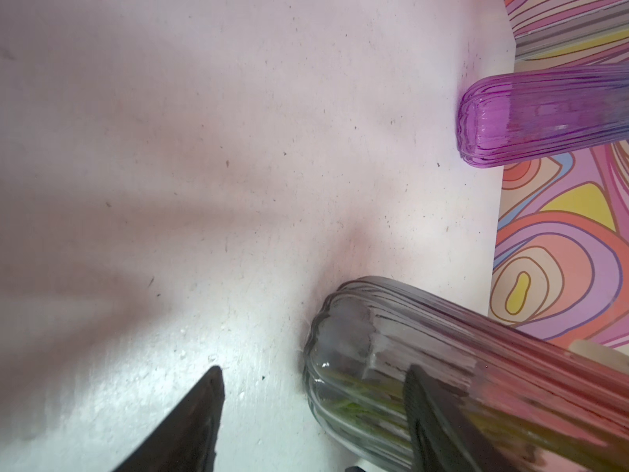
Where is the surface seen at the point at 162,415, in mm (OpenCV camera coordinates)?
(-66, 73, 116)

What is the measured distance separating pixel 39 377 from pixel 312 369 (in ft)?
0.40

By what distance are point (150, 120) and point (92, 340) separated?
7.9cm

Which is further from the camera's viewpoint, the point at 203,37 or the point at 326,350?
the point at 326,350

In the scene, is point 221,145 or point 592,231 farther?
point 592,231

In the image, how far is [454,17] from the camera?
0.30 metres

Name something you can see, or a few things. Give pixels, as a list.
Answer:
- purple glass vase (547,118)

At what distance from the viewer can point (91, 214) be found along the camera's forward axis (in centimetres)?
9.2

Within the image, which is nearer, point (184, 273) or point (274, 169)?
point (184, 273)

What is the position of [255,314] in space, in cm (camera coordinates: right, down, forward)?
(-3.3, 4.0, 14.5)

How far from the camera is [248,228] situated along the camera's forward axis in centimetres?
13.6

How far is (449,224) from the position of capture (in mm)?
355

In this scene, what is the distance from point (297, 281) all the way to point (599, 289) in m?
0.66

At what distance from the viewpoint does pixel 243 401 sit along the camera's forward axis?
0.478 ft

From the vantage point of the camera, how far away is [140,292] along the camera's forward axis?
0.10 meters

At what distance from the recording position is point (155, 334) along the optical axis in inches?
4.35

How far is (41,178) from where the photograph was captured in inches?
3.23

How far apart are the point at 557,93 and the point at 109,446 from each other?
0.44 meters
